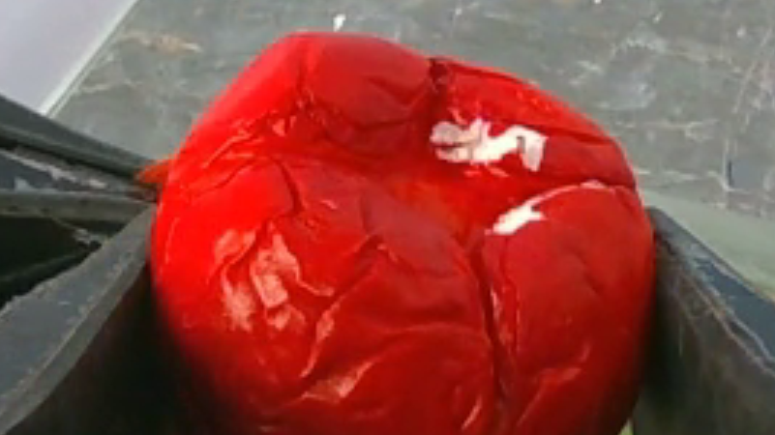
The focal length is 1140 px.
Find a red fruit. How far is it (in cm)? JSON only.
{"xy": [407, 247], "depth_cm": 10.9}
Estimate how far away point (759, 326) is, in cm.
10.1
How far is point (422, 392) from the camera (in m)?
0.105
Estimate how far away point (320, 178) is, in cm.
11.2
